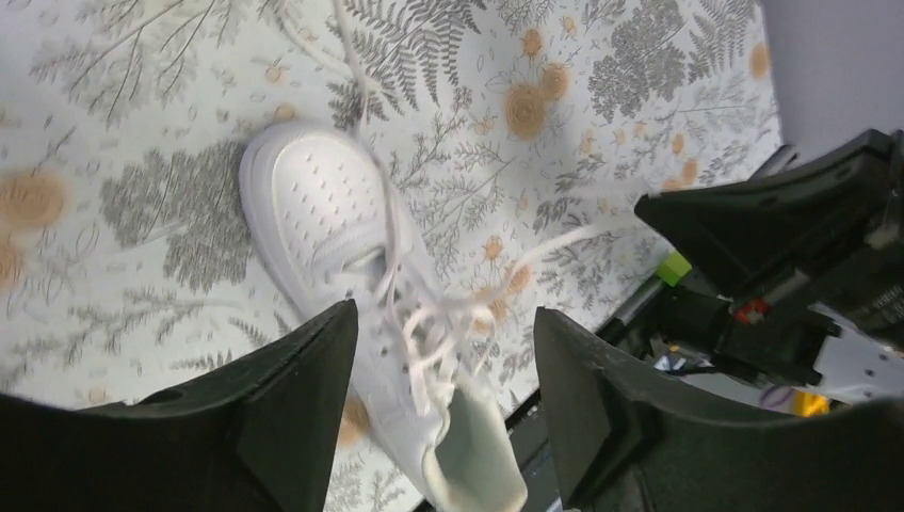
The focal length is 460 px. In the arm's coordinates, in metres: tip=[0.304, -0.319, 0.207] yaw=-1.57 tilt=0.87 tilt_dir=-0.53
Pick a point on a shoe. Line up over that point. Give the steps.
Shoe: at (331, 213)
Where the gripper would land: (334, 264)
Error right in the picture ~ 0.002 m
Error up in the picture ~ 0.028 m
Picture right, in the arm's axes = (cos(yaw), sin(yaw)) = (cos(-1.57), sin(-1.57)) = (0.001, -1.000)
Picture up, in the arm's axes = (-sin(yaw), cos(yaw)) = (1.000, 0.001)
Move = error right * picture right + error up * picture up = 0.002 * (0.001, -1.000) + 0.028 * (1.000, 0.001) = (0.028, -0.002) m
Goal = tip + move = (0.304, -0.319) + (0.028, -0.002) = (0.332, -0.321) m
Distance to move = sqrt(0.028**2 + (-0.002)**2) = 0.028 m
Lined up before the move (within 0.02 m)? 0.028 >= 0.02, so no
